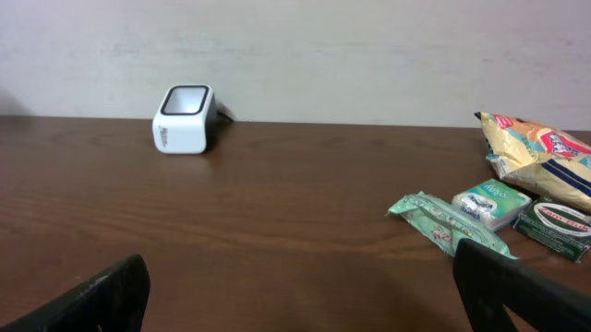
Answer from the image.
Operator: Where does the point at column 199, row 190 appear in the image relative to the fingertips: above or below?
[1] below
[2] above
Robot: 2
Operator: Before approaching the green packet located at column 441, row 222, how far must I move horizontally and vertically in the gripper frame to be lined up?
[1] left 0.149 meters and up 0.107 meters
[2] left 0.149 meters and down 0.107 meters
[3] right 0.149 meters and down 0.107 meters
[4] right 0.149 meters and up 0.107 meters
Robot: 3
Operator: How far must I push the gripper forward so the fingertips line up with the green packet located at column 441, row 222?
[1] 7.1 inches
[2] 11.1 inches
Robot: 1
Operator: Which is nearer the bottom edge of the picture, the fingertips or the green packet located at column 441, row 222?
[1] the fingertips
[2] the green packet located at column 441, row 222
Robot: 1
